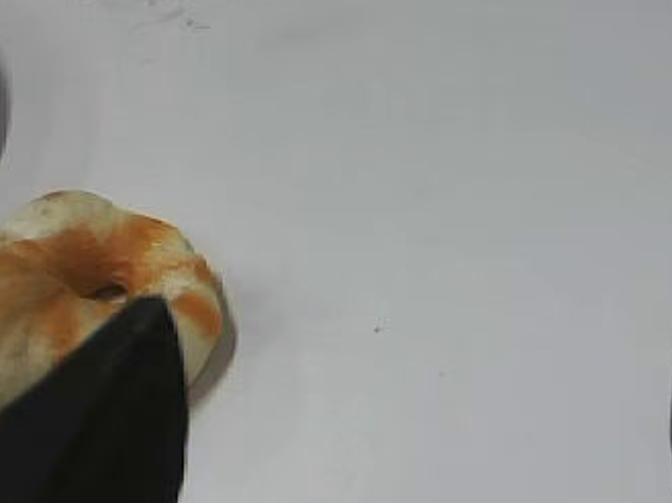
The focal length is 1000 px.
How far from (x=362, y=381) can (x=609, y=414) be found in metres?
0.09

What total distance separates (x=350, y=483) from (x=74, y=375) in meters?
0.26

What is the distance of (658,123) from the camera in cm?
40.7

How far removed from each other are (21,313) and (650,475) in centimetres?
21.6

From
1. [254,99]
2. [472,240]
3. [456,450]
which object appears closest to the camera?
[456,450]

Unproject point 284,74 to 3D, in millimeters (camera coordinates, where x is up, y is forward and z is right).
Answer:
(80, 456, -23)

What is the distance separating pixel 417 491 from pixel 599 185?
0.467 feet

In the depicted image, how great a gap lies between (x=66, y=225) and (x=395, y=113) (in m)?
0.14

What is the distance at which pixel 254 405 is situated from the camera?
1.218 feet

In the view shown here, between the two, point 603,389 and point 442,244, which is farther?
point 442,244

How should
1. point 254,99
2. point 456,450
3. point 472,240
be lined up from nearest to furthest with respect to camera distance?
point 456,450 → point 472,240 → point 254,99

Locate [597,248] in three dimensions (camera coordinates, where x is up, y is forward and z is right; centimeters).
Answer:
(0.1, 38.1, 10.1)

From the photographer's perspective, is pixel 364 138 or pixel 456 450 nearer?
pixel 456 450

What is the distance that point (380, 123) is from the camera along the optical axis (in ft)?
1.42

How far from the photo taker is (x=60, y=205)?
397 millimetres

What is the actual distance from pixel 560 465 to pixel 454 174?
128 mm

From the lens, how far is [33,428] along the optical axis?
92 mm

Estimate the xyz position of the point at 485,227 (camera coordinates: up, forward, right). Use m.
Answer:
(0.009, 0.394, 0.059)

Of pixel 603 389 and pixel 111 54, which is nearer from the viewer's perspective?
pixel 603 389

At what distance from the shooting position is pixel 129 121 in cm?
45.5

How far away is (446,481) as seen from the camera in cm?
34.4

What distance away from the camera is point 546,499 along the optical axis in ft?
1.10

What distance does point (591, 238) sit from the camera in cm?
38.4
